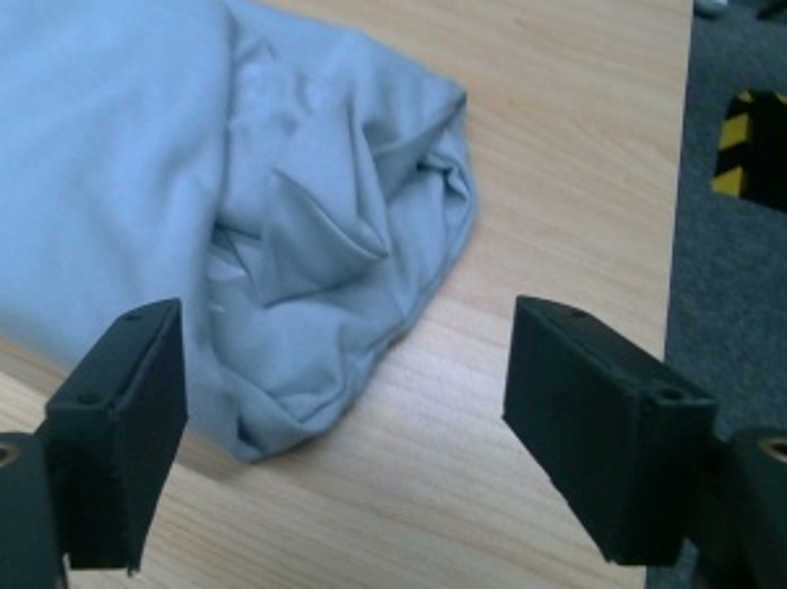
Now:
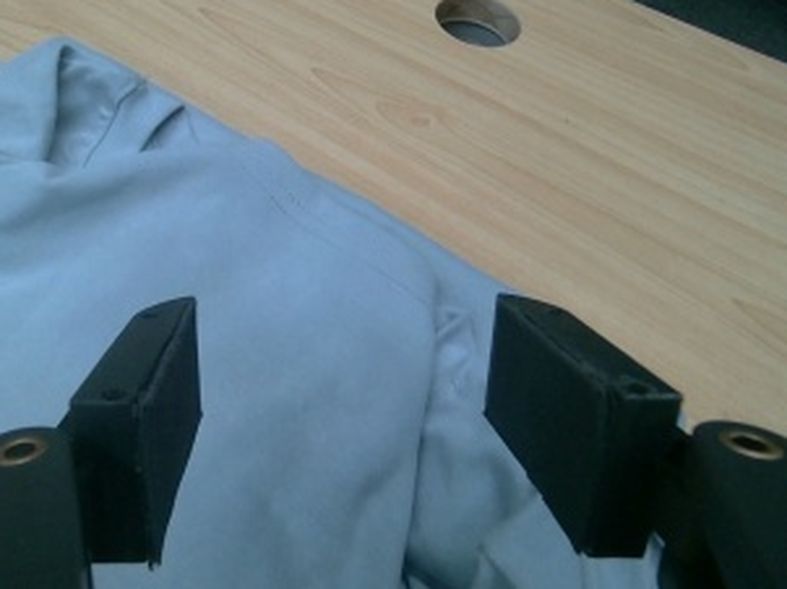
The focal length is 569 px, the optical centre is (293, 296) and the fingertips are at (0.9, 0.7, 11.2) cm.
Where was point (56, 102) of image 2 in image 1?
out of view
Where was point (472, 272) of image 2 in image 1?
[274, 13]
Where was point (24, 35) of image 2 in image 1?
out of view
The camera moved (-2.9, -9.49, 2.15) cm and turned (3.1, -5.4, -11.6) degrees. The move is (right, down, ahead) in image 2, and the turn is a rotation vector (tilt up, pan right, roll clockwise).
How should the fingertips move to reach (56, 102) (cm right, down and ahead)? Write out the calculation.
Match in image 1: out of view, so can't triangulate
Depth ≈ 21.9 cm
Right of the camera = (x - centre x) * depth / focal length = (56 - 293) * 21.9 / 569 = -9.1 cm
Down from the camera = (y - centre y) * depth / focal length = (102 - 296) * 21.9 / 569 = -7.5 cm
From the fingertips = (right, down, depth) - fingertips = (-9.1, -7.5, 21.9) - (0.9, 0.7, 11.2) = (-10.0, -8.2, 10.7) cm
Between the fingers? no
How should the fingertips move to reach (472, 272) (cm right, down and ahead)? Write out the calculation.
Match in image 1: (274, 13)
Lens distortion: small
Corrected for the turn = (274, 13) rotated by (-3.1, 5.4, 11.6) degrees = (380, 56)
Shift in y = 56 - 272 = -216 px
Pixels from centre = 56 - 296 = -240 px
Depth = (focal length * move down - pixels from centre * move ahead) / shift = (569 * (-9.49) - (-240) * 2.15) / (-216) = (-5399.81 - (-516)) / (-216) = -4883.81 / (-216) = 22.6 cm
Right of the camera = (x - centre x) * depth / focal length = (472 - 293) * 22.6 / 569 = 7.1 cm
Down from the camera = (y - centre y) * depth / focal length = (272 - 296) * 22.6 / 569 = -1.0 cm
From the fingertips = (right, down, depth) - fingertips = (7.1, -1.0, 22.6) - (0.9, 0.7, 11.2) = (6.2, -1.7, 11.4) cm
Between the fingers? no
